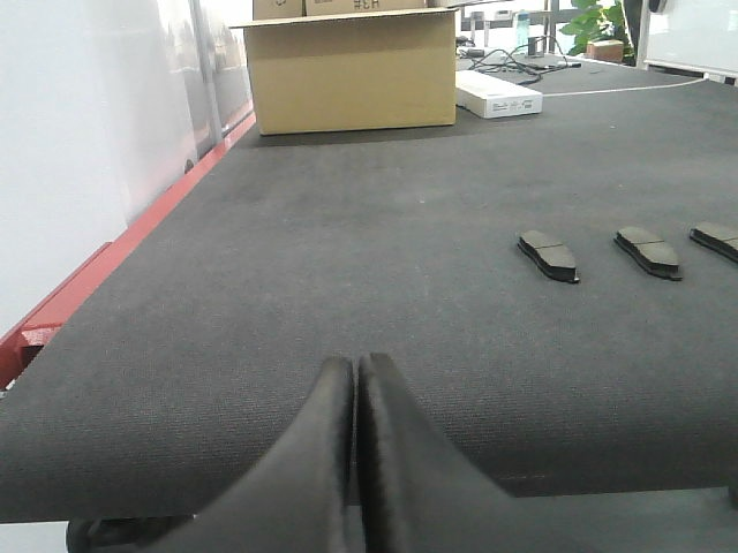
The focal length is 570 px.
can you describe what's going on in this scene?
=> a dark work surface stretches away from the camera, with a few small dark pads lying on the right side. cardboard boxes, a flat white box and some cables sit toward the back, with a bit of green plant behind them. there's a pale panel with a red edge along the left, and two dark gripper fingers poke in from the bottom.
How far away from the viewer does the cardboard box at pixel column 352, row 73 sit? Reply in plain English.
=> I'd say 1261 millimeters.
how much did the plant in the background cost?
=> can't tell from the photo
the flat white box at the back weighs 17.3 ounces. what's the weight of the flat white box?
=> it weighs 17.3 ounces.
Is the white flat box at pixel column 498, row 95 nearer than 3000 millimeters to the camera or not? True or false?
=> true
Is the surface at column 285, row 328 nearer to the point the photo was taken from than the surface at column 526, row 73? True or false?
=> true
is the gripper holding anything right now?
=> no, it looks empty
How far is the surface at column 622, row 252 from where the picture was taken? Reply in plain English.
=> It's roughly 601 millimeters from the lens.
